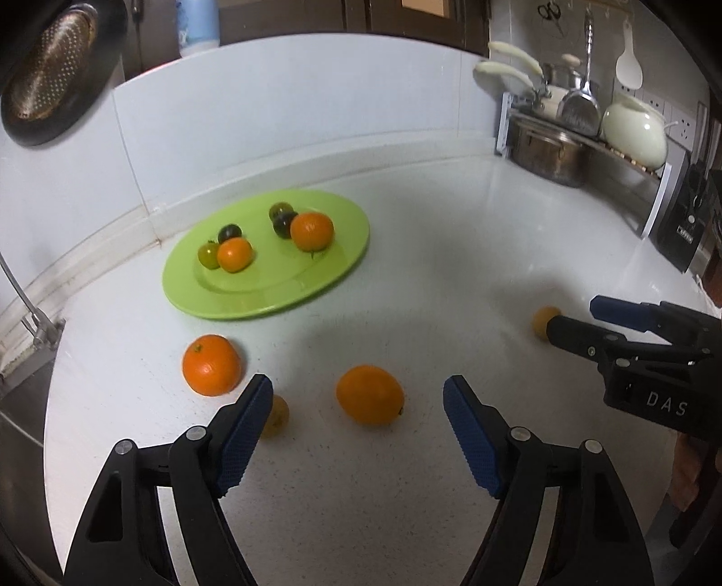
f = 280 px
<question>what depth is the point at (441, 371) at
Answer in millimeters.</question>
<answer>About 171 mm.</answer>
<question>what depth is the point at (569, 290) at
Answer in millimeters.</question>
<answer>About 218 mm.</answer>
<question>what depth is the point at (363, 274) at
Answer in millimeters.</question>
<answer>About 241 mm.</answer>
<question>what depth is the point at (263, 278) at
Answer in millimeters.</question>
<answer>About 237 mm.</answer>
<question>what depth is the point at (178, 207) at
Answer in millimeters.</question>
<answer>About 310 mm.</answer>
